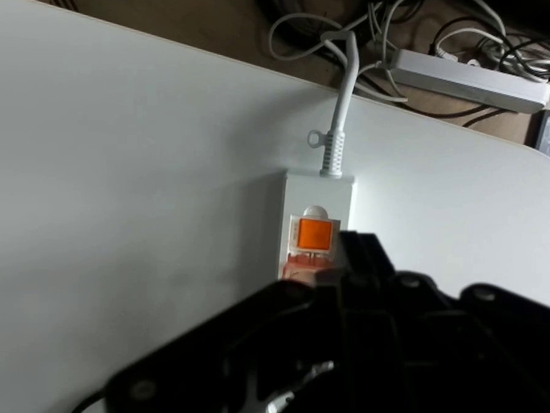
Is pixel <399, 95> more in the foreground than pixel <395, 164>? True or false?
false
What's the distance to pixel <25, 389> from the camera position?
approximately 41.5 cm
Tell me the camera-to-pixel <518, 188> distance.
approximately 31.2 cm
